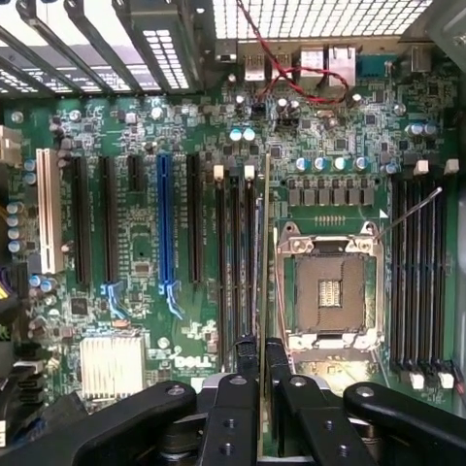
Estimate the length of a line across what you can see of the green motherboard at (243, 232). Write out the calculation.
Actual span ≈ 31.6 cm
Edge pixels: (9, 232), (456, 232)
Span in pixels = 456 − 9 = 447 px
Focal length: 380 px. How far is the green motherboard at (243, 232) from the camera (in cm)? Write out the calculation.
Depth = focal length × actual span / span in pixels = 380 × 31.6 / 447 = 26.9 cm
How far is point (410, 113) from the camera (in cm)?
26.5
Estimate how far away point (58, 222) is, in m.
0.27
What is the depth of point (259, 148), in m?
0.27
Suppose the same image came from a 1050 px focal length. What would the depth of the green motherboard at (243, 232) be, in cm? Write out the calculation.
Depth = focal length × actual span / span in pixels = 1050 × 31.6 / 447 = 74.2 cm
